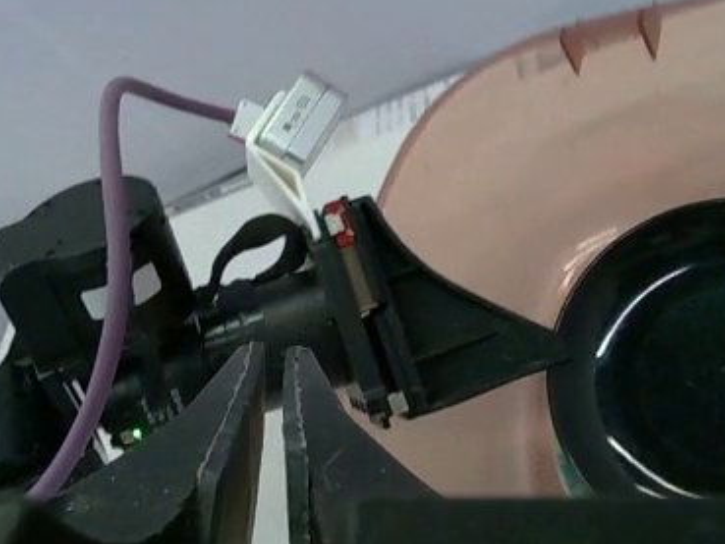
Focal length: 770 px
- farther target (the spot at pixel x=103, y=489, the spot at pixel x=712, y=372): The spot at pixel x=712, y=372
- distance from camera to the spot at pixel x=34, y=136: 854 millimeters
- the spot at pixel x=682, y=480 distance from lens: 327 millimeters
- depth of the spot at pixel x=22, y=144: 868 millimeters
- farther target (the spot at pixel x=645, y=236, the spot at pixel x=164, y=272): The spot at pixel x=645, y=236
